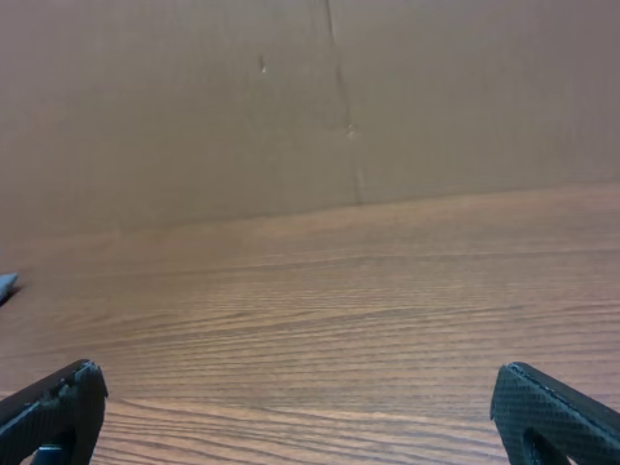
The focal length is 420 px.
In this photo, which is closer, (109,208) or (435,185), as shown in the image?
(435,185)

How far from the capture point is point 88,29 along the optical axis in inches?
22.70

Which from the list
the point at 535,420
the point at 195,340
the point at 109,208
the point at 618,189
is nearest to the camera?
the point at 535,420

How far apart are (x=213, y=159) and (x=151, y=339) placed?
0.30 metres

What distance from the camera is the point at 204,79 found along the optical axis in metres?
0.58

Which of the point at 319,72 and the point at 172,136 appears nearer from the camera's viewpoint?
the point at 319,72

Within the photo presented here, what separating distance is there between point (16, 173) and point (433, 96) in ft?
2.37

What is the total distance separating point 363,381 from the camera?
0.33 m

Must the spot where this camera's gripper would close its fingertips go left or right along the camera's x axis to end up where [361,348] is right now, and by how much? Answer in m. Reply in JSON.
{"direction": "right", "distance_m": 0.047}

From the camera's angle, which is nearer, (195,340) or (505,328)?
(505,328)

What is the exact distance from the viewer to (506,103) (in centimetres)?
52.4

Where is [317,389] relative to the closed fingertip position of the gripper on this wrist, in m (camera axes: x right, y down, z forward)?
(0.008, 0.091, 0.239)

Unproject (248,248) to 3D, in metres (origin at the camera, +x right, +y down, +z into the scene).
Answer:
(-0.086, 0.023, 0.586)

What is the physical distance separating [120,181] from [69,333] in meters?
0.30

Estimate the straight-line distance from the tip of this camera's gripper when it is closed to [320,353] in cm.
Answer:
28.5

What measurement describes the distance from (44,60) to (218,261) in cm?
40.9

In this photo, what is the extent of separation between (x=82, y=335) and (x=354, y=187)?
0.40 meters

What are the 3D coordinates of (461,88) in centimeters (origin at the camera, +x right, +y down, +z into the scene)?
(19.0, -18.0, 52.7)

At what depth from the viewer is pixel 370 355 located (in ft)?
1.17

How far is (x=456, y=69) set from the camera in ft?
1.70

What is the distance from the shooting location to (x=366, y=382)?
1.082 ft

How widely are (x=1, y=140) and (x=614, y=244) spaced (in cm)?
90.2

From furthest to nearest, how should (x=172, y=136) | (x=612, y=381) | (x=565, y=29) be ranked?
(x=172, y=136)
(x=565, y=29)
(x=612, y=381)

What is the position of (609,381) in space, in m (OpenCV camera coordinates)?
(0.203, 0.102, 0.288)

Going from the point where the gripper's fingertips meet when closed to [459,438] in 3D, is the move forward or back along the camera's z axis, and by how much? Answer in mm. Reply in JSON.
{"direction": "forward", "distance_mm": 178}

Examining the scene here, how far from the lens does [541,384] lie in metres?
0.08

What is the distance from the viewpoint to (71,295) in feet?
1.86
